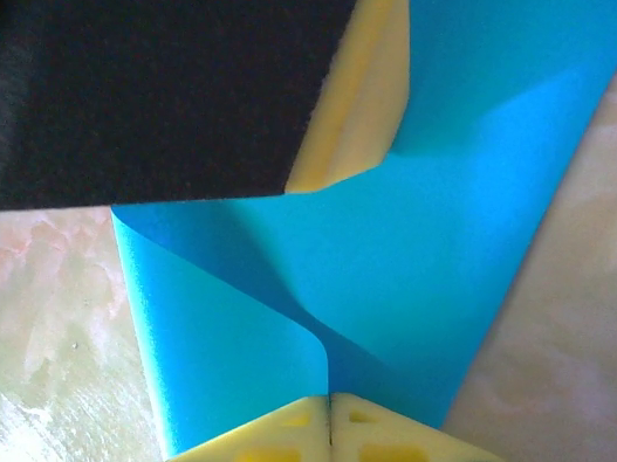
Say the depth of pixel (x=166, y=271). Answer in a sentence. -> The distance between the camera and pixel (x=166, y=271) comes out to 12.3 centimetres.
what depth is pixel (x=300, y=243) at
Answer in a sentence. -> The range from the camera to pixel (x=300, y=243) is 10.6 centimetres.
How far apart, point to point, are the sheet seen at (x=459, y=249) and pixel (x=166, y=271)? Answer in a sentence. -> As the crow flies, the sheet seen at (x=459, y=249) to pixel (x=166, y=271) is 7.6 centimetres.
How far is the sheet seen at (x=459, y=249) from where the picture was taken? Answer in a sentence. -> Relative to the camera, the sheet seen at (x=459, y=249) sits at a depth of 8.8 centimetres.
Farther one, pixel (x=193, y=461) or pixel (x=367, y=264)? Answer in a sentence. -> Of the pair pixel (x=193, y=461) and pixel (x=367, y=264), the one farther out is pixel (x=367, y=264).
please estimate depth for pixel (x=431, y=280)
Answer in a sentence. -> The distance between the camera and pixel (x=431, y=280) comes out to 9.1 centimetres.
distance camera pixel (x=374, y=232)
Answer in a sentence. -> The depth of pixel (x=374, y=232) is 9.7 centimetres.
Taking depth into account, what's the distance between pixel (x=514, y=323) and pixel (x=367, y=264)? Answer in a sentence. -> A straight line from pixel (x=514, y=323) to pixel (x=367, y=264) would be 3.1 centimetres long.
